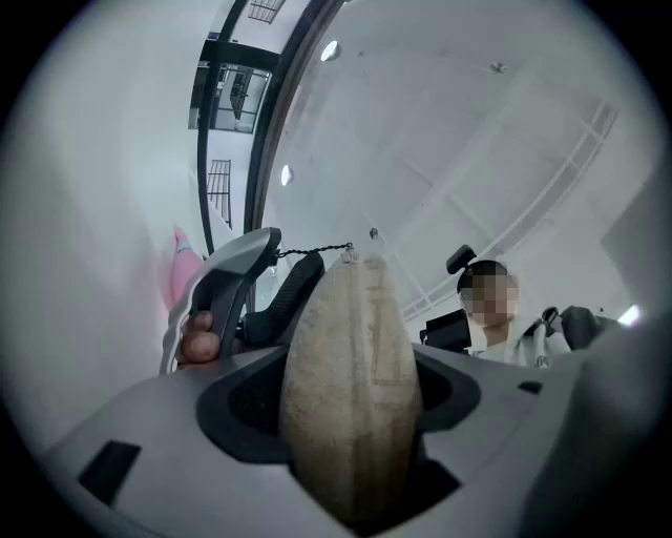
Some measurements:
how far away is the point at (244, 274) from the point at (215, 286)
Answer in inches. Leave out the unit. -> 1.0
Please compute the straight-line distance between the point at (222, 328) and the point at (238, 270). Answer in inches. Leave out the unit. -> 1.6
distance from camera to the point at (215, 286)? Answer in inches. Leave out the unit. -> 3.8
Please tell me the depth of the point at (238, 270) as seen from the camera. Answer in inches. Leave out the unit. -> 3.8
